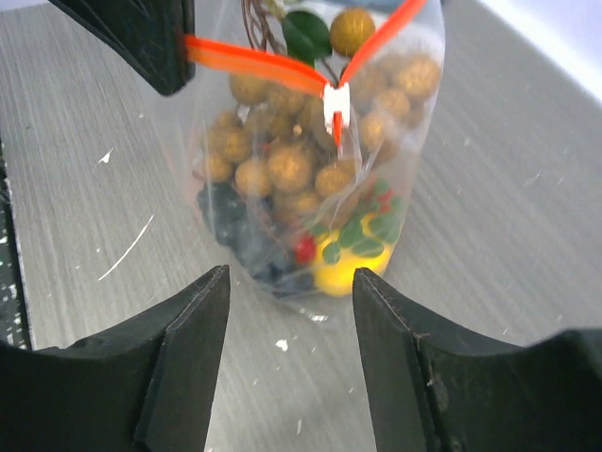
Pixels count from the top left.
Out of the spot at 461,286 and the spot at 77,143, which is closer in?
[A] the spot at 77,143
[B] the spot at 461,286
B
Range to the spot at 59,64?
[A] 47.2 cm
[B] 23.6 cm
A
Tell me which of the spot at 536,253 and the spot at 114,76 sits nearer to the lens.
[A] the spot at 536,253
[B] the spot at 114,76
A
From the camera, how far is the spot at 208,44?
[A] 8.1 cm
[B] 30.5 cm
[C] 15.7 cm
C
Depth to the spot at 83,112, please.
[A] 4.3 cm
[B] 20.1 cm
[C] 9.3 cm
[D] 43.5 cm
D
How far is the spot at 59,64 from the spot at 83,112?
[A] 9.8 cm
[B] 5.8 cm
A
